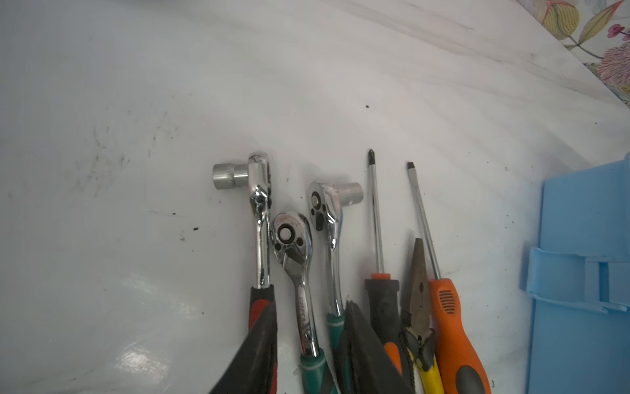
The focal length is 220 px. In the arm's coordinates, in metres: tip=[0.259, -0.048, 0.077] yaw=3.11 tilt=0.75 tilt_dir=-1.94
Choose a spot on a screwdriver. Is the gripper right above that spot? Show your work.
Screwdriver: pixel (464, 378)
Going straight down, the gripper lands at: (280, 290)
Gap right in the picture ≈ 0.130 m
Gap up in the picture ≈ -0.058 m
Picture right, in the arm's axes = (cos(yaw), sin(yaw)) = (cos(3.11), sin(3.11)) = (-1.000, 0.032)
Picture up, in the arm's axes = (-sin(yaw), cos(yaw)) = (-0.032, -1.000)
Move = gap right × picture right + gap up × picture up = 0.130 × (-1.000, 0.032) + (-0.058) × (-0.032, -1.000) = (-0.128, 0.062) m
Target = tip + move = (0.259, -0.048) + (-0.128, 0.062) = (0.131, 0.014) m
Distance to move = √((-0.128)² + 0.062²) = 0.142 m
Lined up (within 0.02 m)? 0.142 ≥ 0.02, so no
